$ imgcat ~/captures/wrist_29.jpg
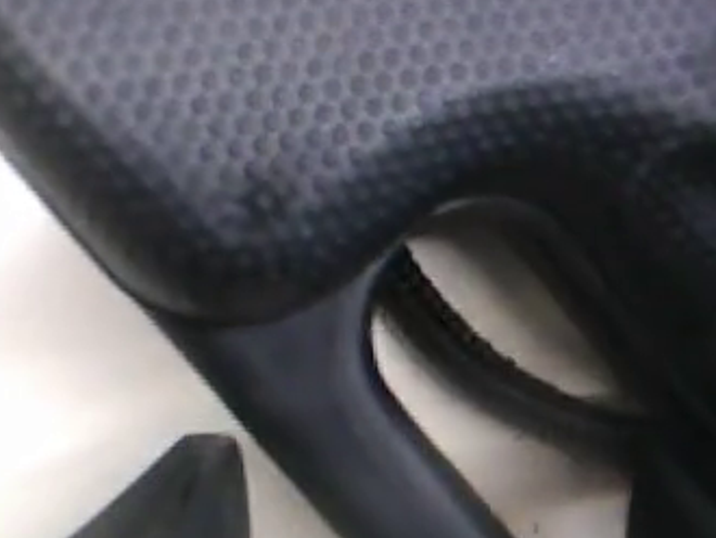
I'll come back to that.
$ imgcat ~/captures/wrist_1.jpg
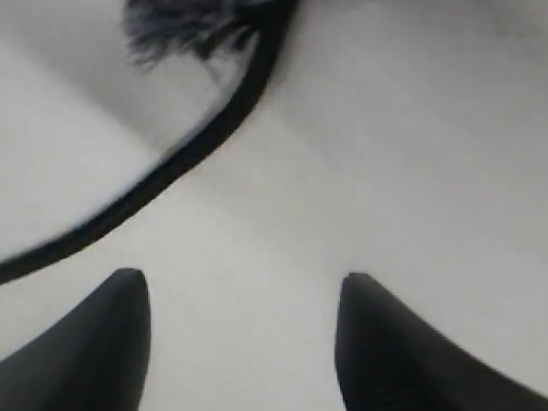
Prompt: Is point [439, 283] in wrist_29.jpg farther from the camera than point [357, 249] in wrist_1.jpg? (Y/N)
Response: N

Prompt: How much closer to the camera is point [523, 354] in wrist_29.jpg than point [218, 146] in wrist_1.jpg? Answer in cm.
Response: 3.0cm

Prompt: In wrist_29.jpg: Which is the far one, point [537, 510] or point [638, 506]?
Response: point [537, 510]

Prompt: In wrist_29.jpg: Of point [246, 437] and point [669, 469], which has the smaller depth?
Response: point [669, 469]

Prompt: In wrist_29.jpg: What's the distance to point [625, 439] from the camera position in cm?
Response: 13.9cm

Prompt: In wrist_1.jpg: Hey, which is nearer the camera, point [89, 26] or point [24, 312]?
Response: point [89, 26]

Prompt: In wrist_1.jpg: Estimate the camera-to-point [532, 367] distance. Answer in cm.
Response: 24.4cm

